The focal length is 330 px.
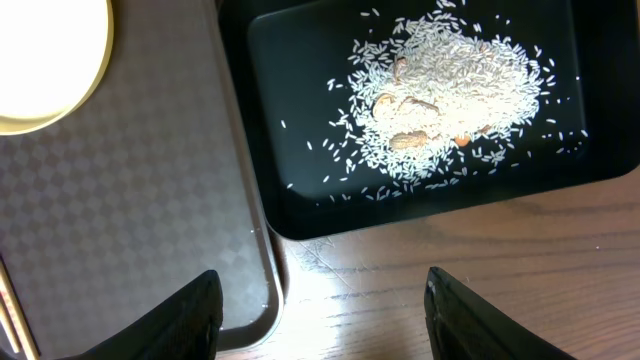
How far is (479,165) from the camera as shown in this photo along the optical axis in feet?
0.87

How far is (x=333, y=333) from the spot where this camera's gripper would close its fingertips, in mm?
225

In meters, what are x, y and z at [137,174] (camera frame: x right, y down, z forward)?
(-0.155, -0.003, 0.280)

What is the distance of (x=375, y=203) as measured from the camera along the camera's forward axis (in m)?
0.27

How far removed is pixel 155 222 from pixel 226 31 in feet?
0.56

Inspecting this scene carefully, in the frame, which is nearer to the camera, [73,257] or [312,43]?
[312,43]

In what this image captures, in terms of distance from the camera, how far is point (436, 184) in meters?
0.27

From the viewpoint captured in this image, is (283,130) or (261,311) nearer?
(283,130)

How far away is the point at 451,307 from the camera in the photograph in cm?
7.3

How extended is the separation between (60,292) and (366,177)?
0.30 metres

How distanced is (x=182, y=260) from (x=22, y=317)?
0.549ft

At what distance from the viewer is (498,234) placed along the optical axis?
274mm

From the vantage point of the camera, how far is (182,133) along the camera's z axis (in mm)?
273

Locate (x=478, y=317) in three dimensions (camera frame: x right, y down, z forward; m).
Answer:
(0.032, 0.028, 0.064)

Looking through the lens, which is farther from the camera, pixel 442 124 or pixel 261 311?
pixel 261 311

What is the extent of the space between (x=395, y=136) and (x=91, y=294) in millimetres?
308

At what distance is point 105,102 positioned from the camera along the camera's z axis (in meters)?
0.27

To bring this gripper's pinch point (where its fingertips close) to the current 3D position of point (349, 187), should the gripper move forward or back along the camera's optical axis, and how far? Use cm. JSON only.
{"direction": "forward", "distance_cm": 17.7}

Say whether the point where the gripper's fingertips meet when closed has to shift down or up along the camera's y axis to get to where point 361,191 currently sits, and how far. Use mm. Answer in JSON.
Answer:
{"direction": "up", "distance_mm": 24}

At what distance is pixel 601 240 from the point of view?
270 mm

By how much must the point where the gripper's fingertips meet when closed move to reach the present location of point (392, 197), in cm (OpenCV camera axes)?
(6.3, -1.9, 17.6)

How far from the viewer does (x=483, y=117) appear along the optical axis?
0.845 feet

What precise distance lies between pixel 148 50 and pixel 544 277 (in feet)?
1.26

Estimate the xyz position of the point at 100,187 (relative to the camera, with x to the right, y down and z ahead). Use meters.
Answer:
(-0.190, 0.008, 0.283)

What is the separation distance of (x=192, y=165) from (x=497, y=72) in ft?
0.85
